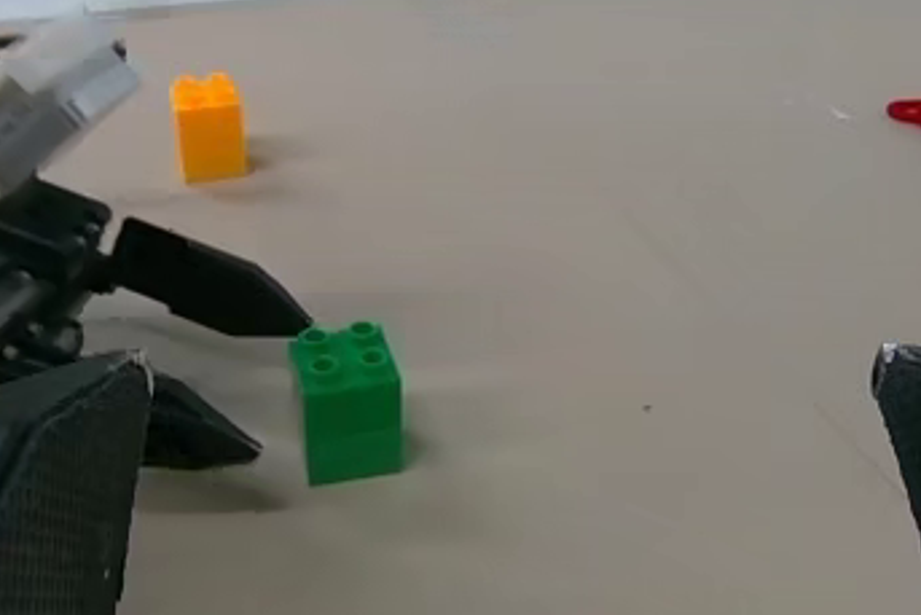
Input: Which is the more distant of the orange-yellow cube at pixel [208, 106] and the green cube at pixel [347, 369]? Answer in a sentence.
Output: From the camera's viewpoint, the farther of the orange-yellow cube at pixel [208, 106] and the green cube at pixel [347, 369] is the orange-yellow cube.
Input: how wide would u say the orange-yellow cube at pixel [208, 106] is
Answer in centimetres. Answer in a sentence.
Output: The width of the orange-yellow cube at pixel [208, 106] is 3.0cm.
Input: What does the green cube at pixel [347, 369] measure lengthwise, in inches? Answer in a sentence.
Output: In real life, the green cube at pixel [347, 369] is about 1.7in long.
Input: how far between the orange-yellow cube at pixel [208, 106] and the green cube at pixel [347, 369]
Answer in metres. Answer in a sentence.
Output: The distance from the orange-yellow cube at pixel [208, 106] to the green cube at pixel [347, 369] is 0.218m.
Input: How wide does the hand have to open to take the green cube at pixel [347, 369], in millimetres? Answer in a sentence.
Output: The width across the green cube at pixel [347, 369] works out to 30mm.
